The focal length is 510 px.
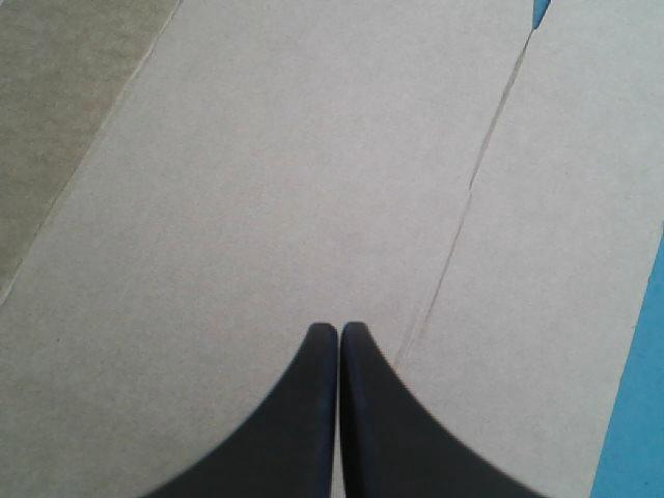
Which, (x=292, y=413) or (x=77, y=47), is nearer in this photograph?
(x=292, y=413)

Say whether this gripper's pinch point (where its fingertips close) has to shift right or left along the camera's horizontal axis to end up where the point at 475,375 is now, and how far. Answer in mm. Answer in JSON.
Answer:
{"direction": "right", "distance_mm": 63}

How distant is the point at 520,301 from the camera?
241 mm

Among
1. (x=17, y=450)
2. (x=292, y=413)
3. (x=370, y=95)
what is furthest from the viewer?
(x=370, y=95)

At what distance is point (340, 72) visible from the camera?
0.26 meters

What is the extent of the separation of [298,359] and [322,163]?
158 mm

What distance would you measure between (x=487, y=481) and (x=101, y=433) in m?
0.19

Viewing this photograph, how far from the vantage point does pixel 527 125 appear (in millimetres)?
272

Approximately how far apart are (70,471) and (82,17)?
20.8 cm

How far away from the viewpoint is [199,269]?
0.23m

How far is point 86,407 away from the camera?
20.8 centimetres

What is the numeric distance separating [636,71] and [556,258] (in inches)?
5.01

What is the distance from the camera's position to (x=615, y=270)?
25.4 centimetres

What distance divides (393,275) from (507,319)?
0.06m

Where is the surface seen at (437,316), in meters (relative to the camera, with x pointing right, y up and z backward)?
(0.048, -0.042, -0.234)

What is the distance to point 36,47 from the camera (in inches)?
9.81

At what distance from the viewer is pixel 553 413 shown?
22.9 centimetres

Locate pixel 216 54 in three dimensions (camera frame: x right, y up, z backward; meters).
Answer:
(-0.058, 0.087, -0.262)

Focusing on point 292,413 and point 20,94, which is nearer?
point 292,413

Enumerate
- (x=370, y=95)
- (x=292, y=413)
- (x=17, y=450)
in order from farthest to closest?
(x=370, y=95) → (x=17, y=450) → (x=292, y=413)

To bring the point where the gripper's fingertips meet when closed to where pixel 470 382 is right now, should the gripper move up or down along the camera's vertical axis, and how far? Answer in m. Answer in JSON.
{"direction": "down", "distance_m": 0.038}

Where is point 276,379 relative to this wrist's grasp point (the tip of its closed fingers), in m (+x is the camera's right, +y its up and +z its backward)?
(-0.024, -0.033, -0.095)

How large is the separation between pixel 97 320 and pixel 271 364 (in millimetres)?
76

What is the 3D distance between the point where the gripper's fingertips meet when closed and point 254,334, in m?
0.11

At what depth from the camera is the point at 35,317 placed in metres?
0.22

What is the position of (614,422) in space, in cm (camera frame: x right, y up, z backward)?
(12.7, -8.9, -23.2)

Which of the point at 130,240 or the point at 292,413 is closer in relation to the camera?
the point at 292,413
